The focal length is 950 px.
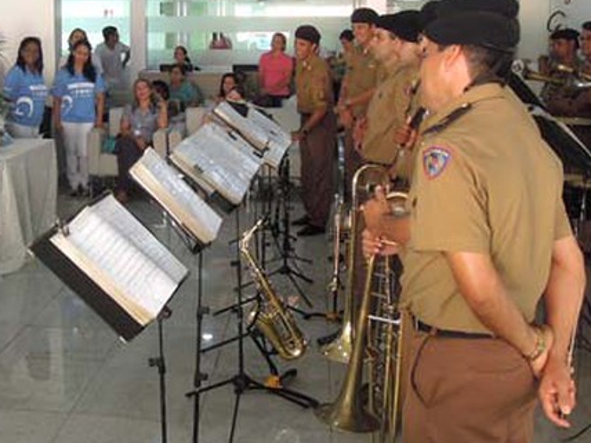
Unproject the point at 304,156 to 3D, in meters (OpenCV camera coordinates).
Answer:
(0.07, -0.51, 7.43)

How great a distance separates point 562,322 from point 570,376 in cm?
11

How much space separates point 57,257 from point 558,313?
46.1 inches

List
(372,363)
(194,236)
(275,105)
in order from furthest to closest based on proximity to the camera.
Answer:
(275,105) > (372,363) > (194,236)

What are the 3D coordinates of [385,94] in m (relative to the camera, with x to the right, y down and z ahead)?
(0.43, -0.60, 4.51)

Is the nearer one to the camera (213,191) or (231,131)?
(213,191)

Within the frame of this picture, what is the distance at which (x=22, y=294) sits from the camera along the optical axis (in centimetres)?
545

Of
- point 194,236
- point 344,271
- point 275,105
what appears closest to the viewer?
point 194,236

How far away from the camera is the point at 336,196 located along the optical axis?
7.53 metres

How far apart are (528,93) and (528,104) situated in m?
0.07

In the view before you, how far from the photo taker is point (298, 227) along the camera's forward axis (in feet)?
24.4

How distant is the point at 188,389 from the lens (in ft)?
13.2

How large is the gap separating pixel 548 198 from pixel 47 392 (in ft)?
8.77

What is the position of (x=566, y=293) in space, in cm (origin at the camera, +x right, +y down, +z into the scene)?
(59, 16, 207)

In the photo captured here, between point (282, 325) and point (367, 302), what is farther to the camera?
point (282, 325)

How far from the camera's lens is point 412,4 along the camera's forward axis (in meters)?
11.0

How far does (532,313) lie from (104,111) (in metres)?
7.44

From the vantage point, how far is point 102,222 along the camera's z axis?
241 cm

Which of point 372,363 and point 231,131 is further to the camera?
point 231,131

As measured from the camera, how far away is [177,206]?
112 inches

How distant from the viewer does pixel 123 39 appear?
40.5ft

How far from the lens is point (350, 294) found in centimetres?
377

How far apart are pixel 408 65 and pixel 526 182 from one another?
2.57m
